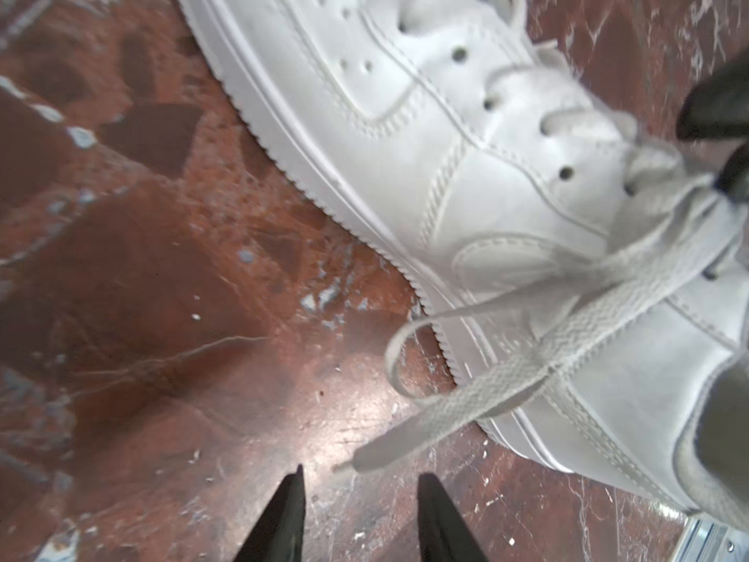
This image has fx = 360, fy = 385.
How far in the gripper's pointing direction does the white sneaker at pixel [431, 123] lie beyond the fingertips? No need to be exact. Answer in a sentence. Moving straight along its axis, the tool tip reaches the level of the white sneaker at pixel [431, 123] after 4 cm.
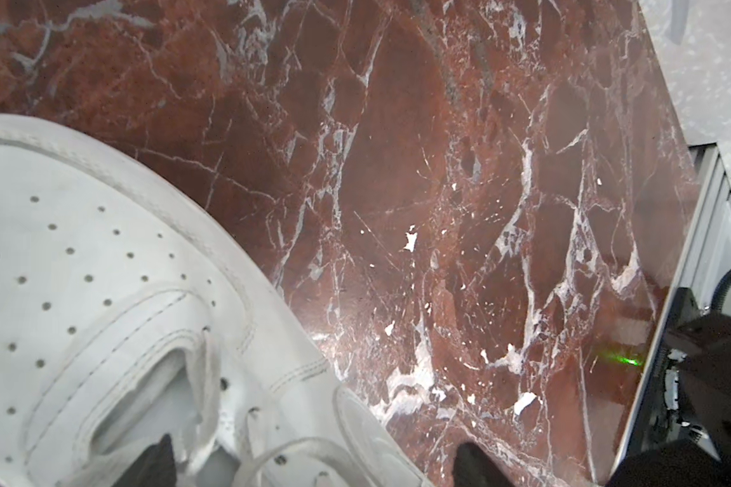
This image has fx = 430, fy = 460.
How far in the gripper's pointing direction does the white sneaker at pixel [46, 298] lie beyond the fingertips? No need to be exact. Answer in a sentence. Moving straight along its axis, the tool tip reaches the level of the white sneaker at pixel [46, 298] after 3 cm.
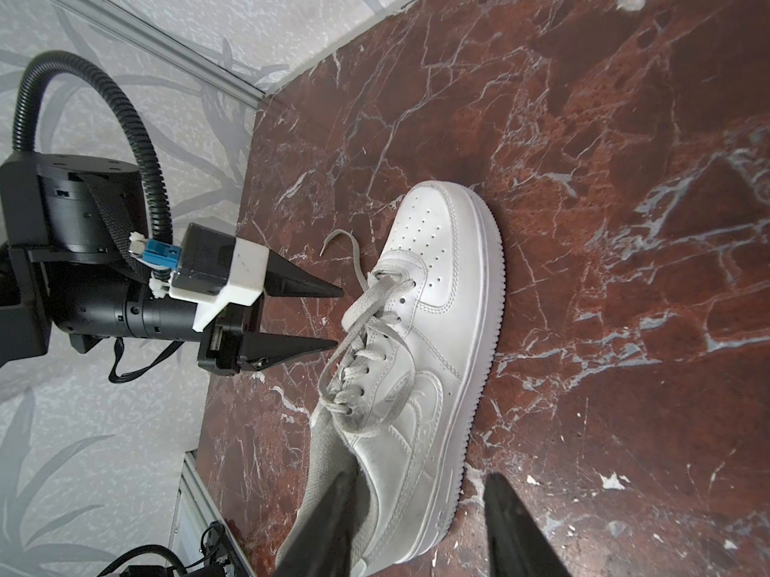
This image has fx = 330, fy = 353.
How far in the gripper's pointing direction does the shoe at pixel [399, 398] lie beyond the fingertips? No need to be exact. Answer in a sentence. Moving straight along its axis, the tool tip reaches the level of the shoe at pixel [399, 398] after 10 cm.
